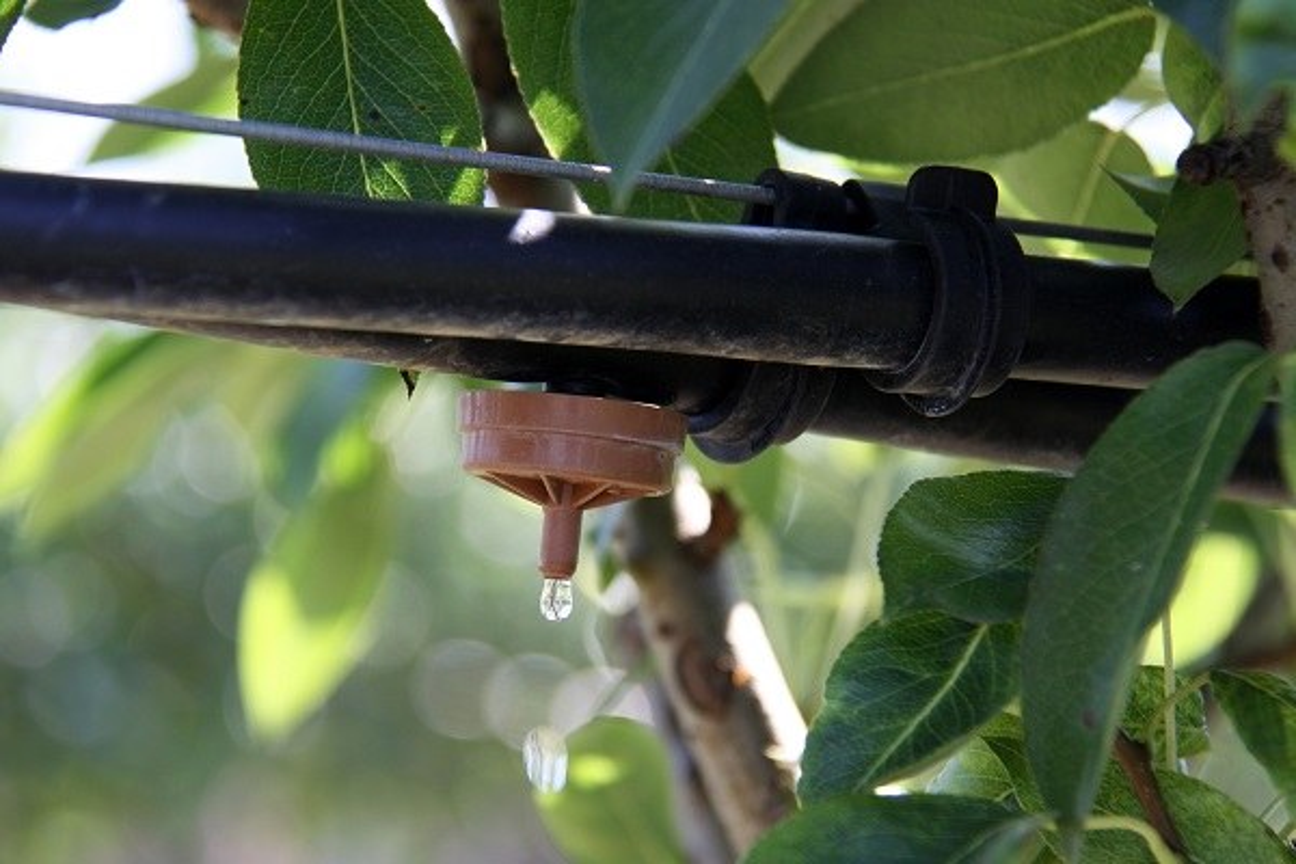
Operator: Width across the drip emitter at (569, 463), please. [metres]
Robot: 0.033
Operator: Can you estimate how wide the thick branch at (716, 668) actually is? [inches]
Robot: 1.1
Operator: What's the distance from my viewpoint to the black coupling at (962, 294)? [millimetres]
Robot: 436
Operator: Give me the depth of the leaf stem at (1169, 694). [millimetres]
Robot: 484
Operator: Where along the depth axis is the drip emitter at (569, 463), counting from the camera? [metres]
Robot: 0.454
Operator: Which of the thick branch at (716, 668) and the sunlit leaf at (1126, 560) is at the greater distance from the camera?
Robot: thick branch
